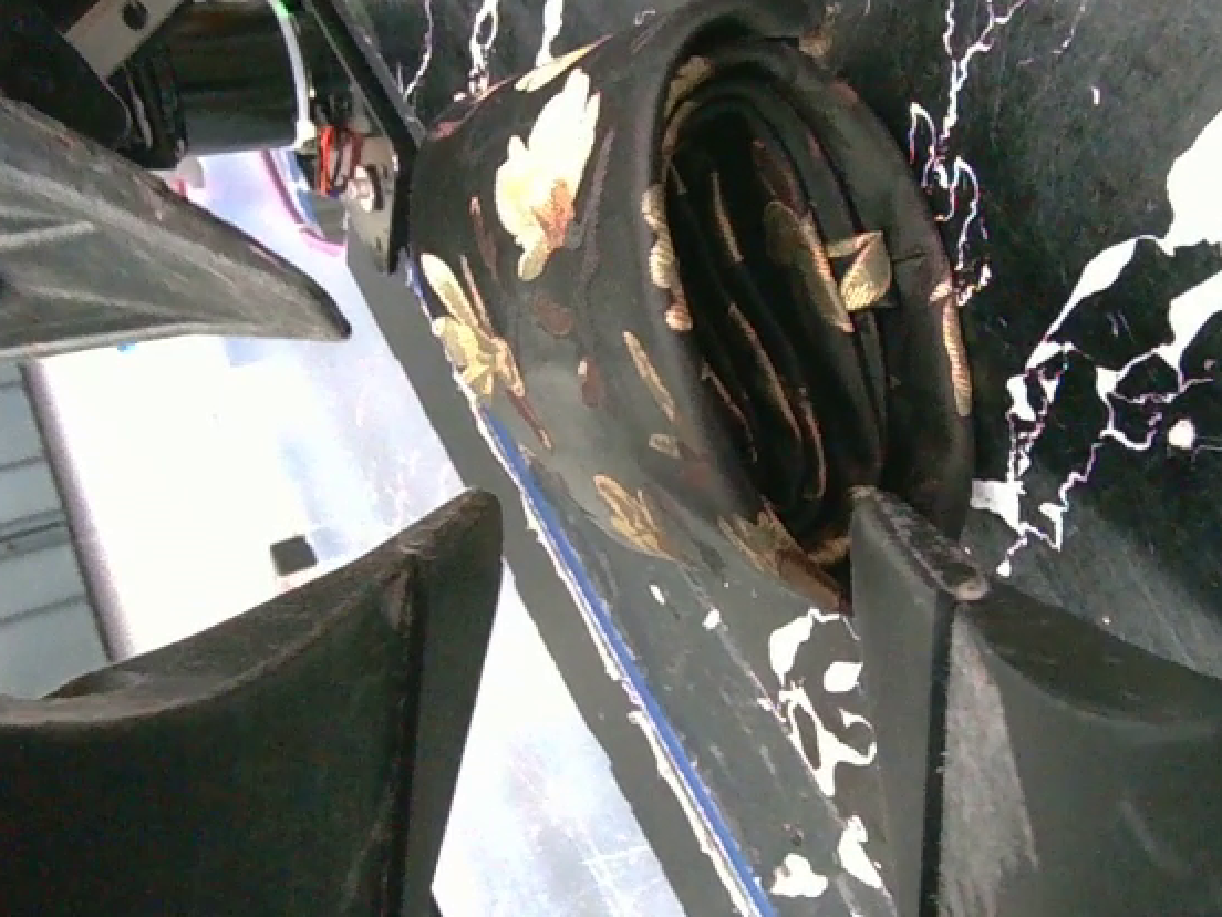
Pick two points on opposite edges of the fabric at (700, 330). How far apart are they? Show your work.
Actual size ≈ 8.8 cm
Edge pixels: (507, 427), (929, 216)
Size in the image = √((929 − 507)² + (427 − 216)²) = 472 px
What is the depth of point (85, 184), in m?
0.128
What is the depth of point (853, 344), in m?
0.176
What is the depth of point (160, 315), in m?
0.153
